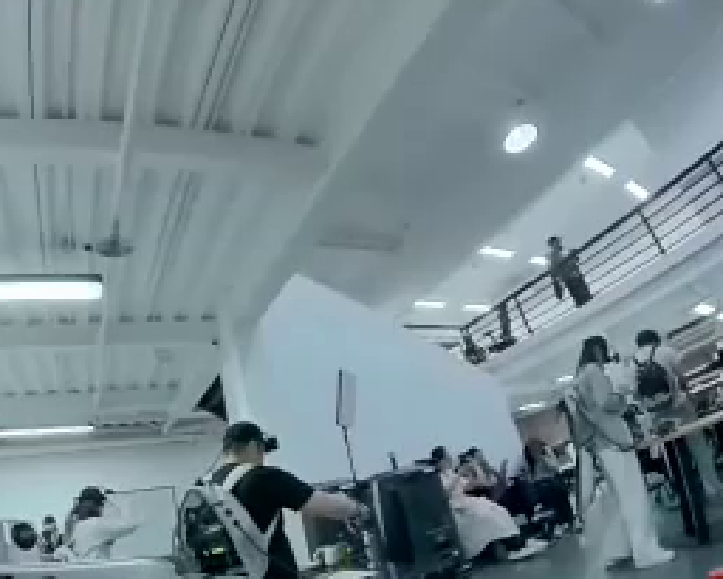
How far away does the surface at <241, 258> sit from the point where this was shot in m? Answer: around 3.02 m
What's the camera depth reading for the surface at <272, 283> in m? Answer: around 3.01 m
From this vantage point, how far off is the surface at <29, 478> in m? Answer: around 3.28 m
Seen from the camera, which is farther off, the surface at <337, 55> or the surface at <447, 521>? Answer: the surface at <447, 521>
i need the depth for the surface at <173, 182>
[m] Answer: around 2.20 m
